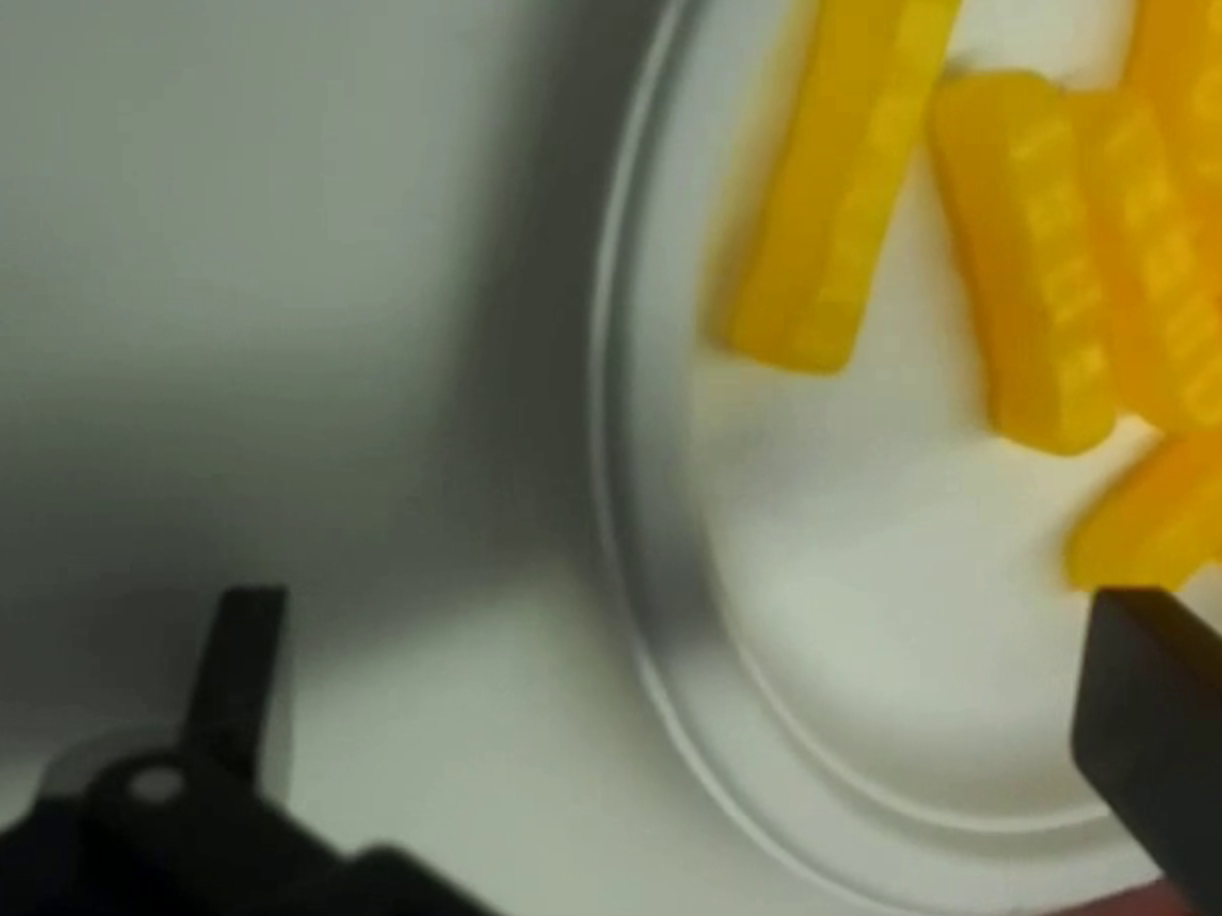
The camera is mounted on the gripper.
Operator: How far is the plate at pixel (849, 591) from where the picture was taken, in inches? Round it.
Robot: That's 8 inches.
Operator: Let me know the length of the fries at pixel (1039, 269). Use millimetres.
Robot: Looks like 51 millimetres.
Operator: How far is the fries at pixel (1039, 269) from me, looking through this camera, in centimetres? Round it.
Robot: Its depth is about 19 centimetres.
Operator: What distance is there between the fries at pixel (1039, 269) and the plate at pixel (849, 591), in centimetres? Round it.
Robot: About 5 centimetres apart.
